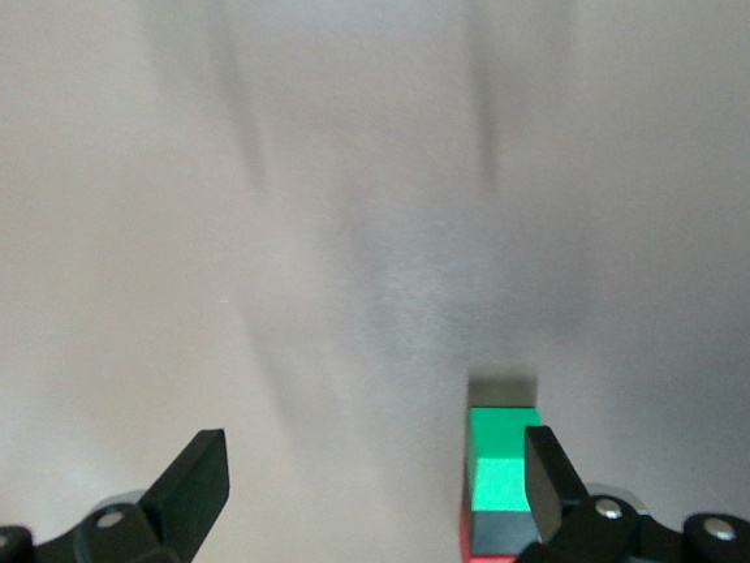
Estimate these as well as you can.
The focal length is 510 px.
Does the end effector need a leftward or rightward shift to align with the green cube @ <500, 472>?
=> right
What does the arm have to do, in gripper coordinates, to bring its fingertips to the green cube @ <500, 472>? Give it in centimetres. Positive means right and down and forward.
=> 5.4, 5.0, 6.2
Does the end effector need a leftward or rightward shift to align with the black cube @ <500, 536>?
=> right
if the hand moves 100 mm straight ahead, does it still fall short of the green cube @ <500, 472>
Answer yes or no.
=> No
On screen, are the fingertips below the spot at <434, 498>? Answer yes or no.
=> No
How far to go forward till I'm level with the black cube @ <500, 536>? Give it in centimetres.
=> 9.6
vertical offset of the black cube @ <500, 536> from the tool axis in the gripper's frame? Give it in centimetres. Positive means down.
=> 10.7
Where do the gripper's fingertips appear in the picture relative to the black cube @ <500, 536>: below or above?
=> Above
